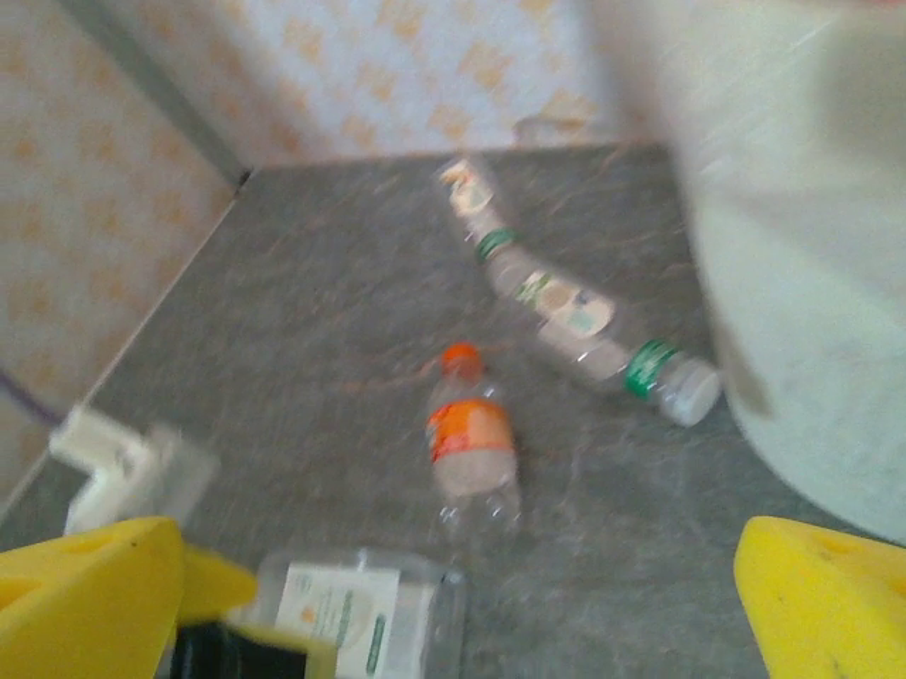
**Question:** For a straight-on approach to the white label near (344, 607), what lateral and vertical repositioning does the gripper need first (inches)? Leave out the unit. Count left and up as positive.
**Answer:** (2.8, -8.9)

**Question:** Is the gripper to the left of the bottle near (589, 333) in the image?
**Answer:** Yes.

**Question:** Tell me how far into the scene the bottle near (589, 333) sits, measured from the camera. Give it in inches. Leave out the unit.
**Answer:** 14.6

**Question:** How far forward, along the gripper's axis, is the white label near (344, 607) from the tips of the jaws (inches)? Leave out the unit.
**Answer:** 6.4

